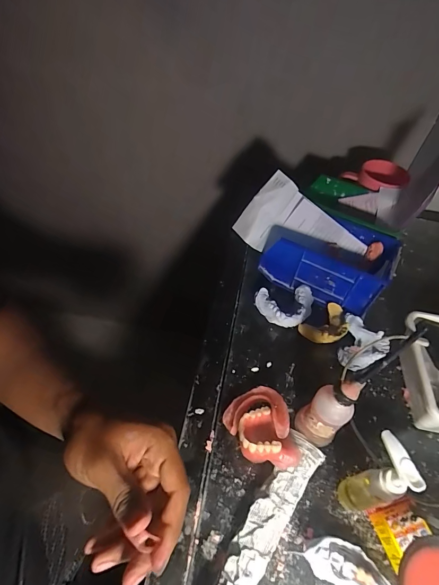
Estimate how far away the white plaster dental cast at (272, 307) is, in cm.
46.5
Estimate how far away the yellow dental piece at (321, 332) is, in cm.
44.8
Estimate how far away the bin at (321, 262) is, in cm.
49.3
